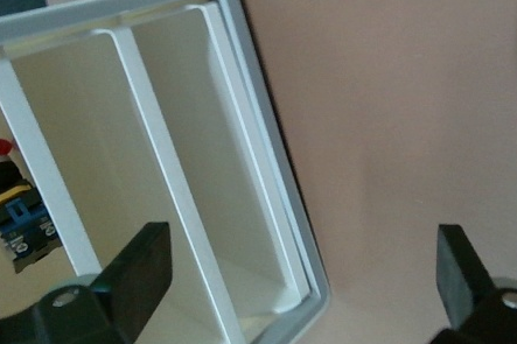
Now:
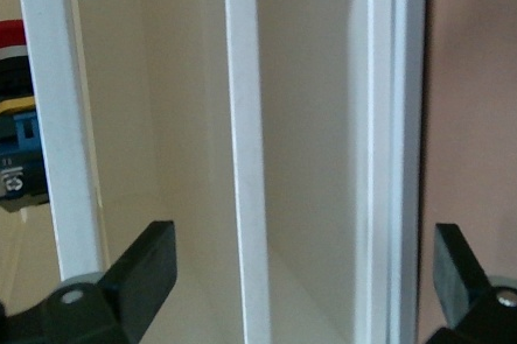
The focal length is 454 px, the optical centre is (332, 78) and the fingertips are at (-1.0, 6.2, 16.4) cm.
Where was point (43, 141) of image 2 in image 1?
[48, 206]
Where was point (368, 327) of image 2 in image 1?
[289, 267]
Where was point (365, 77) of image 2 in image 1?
[231, 101]
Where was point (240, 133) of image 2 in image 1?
[165, 162]
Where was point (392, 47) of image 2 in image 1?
[241, 76]
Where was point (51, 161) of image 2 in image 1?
[56, 216]
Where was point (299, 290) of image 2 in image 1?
[239, 270]
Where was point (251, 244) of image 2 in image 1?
[199, 244]
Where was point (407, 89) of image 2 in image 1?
[259, 99]
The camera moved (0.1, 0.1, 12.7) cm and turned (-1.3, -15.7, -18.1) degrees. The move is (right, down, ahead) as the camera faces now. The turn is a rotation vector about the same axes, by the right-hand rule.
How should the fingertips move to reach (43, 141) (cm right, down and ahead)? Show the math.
Same point in image 1: (48, 206)
Lens distortion: small
With the camera's turn undone = (48, 206) rotated by (1.3, 15.7, 18.1) degrees = (178, 116)
Disparity in x = 178 − 43 = 135 px
Pixels from centre = 178 − 332 = -154 px
Depth = (focal length × move right − pixels from centre × move ahead) / disparity = (454 × 0.1 − (-154) × 12.7) / 135 = (45.4 − (-1955.8)) / 135 = 2001.2 / 135 = 14.8 cm
Right of the camera = (x − centre x) × depth / focal length = (43 − 332) × 14.8 / 454 = -9.4 cm
Down from the camera = (y − centre y) × depth / focal length = (141 − 78) × 14.8 / 454 = 2.1 cm
From the fingertips = (right, down, depth) − fingertips = (-9.4, 2.1, 14.8) − (-1.0, 6.2, 16.4) = (-8.4, -4.1, -1.6) cm
Between the fingers? no
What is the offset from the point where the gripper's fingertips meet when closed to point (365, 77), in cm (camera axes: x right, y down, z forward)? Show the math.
Same point in image 1: (231, 101)
Lens distortion: small, but the shift is too small to rely on once the turn is undone
Estimated depth ≈ 22.4 cm
Right of the camera = (x − centre x) × depth / focal length = (365 − 332) × 22.4 / 454 = 1.6 cm
Down from the camera = (y − centre y) × depth / focal length = (77 − 78) × 22.4 / 454 = 0.0 cm
From the fingertips = (right, down, depth) − fingertips = (1.6, 0.0, 22.4) − (-1.0, 6.2, 16.4) = (2.6, -6.2, 6.0) cm
Between the fingers? no
